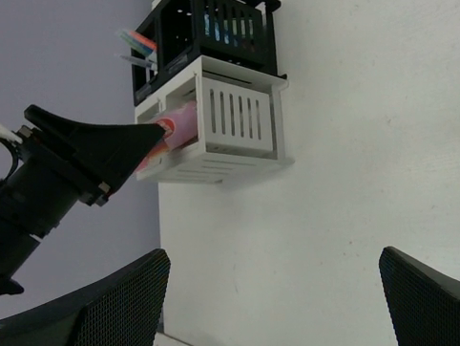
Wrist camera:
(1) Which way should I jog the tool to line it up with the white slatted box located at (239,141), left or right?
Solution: left
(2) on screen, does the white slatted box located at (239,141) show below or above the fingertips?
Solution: above
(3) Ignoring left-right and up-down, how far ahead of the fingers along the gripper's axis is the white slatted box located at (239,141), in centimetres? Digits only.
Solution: 24.6
